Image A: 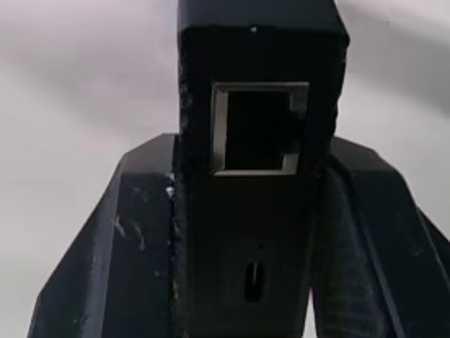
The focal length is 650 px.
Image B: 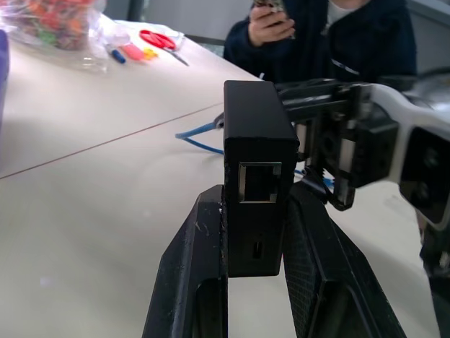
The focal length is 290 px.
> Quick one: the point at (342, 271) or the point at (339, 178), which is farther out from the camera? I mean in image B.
The point at (339, 178).
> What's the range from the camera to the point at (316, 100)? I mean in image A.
80 mm.
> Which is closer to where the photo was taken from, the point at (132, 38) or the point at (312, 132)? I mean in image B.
The point at (312, 132).
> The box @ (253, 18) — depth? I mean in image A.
77 mm.
